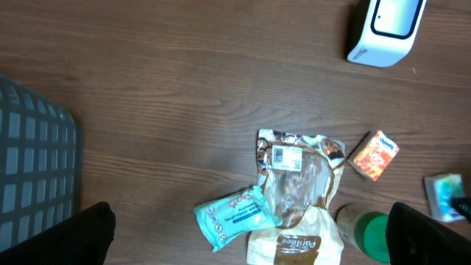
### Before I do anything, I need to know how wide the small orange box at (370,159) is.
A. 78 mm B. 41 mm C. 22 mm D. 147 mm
A

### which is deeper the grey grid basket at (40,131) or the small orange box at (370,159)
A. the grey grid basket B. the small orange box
B

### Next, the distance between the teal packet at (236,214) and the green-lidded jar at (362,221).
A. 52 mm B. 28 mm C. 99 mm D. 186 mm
D

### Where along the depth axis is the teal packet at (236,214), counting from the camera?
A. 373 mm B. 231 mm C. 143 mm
A

